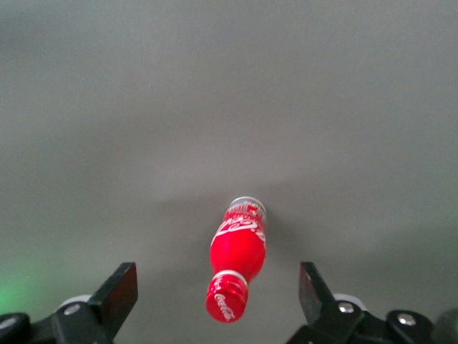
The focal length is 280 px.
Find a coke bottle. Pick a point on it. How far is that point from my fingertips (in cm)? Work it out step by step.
Where the fingertips would meet: pixel (214, 267), depth ≈ 15.5 cm
Coke bottle: pixel (237, 258), depth ≈ 21.1 cm
Ahead = object depth − fingertip depth = 21.1 − 15.5 = 5.6 cm
Right of the fingertips ≈ 1.4 cm
Down from the fingertips ≈ 1.3 cm
Straight-line distance = √(ahead² + right² + down²) = √(5.6² + 1.4² + 1.3²) = 5.9 cm
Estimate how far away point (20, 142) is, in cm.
37.5
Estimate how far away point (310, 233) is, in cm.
35.8
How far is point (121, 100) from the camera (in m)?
0.35
